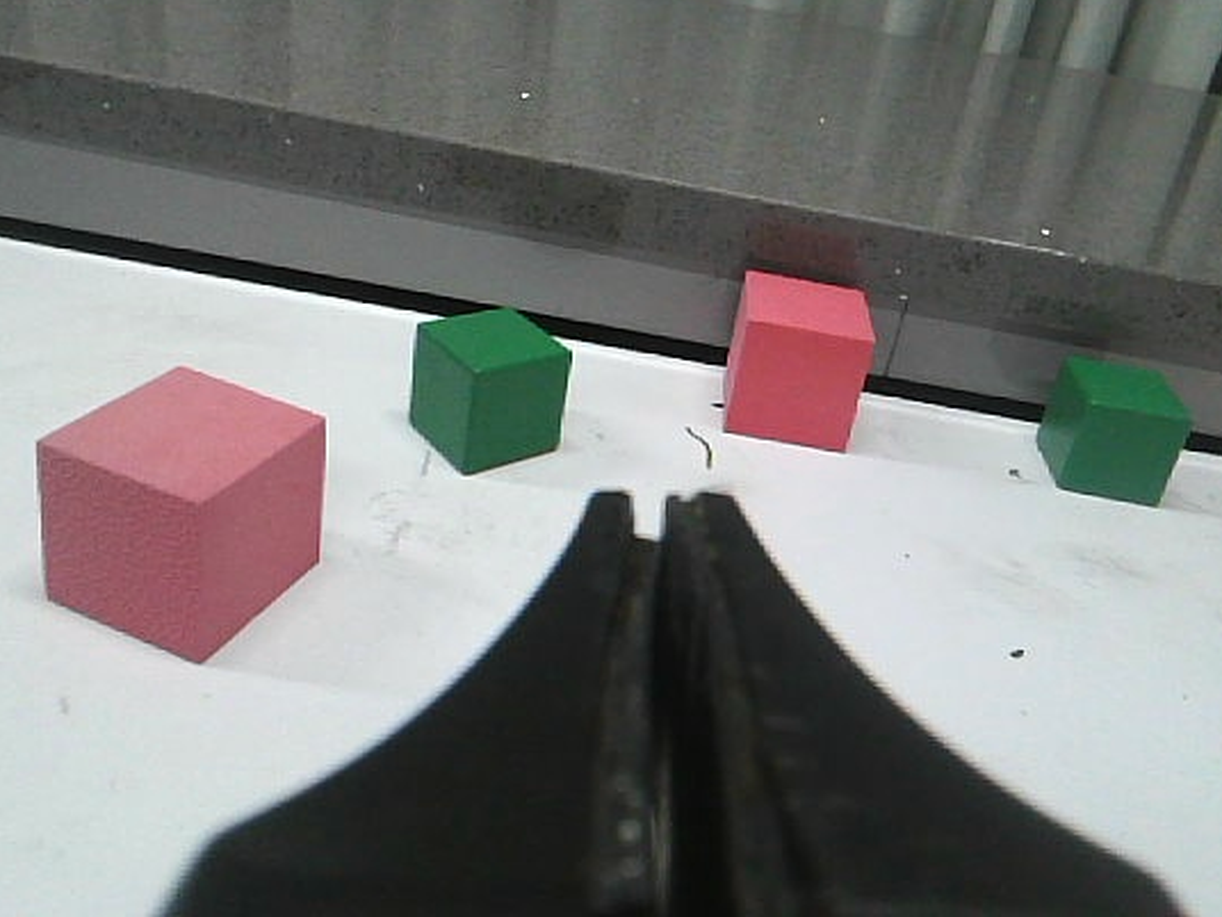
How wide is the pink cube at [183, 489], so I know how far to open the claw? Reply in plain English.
Approximately 9.3 centimetres.
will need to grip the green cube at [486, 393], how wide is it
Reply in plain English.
Close to 6.6 centimetres.
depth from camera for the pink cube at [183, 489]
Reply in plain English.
About 32.4 centimetres from the camera.
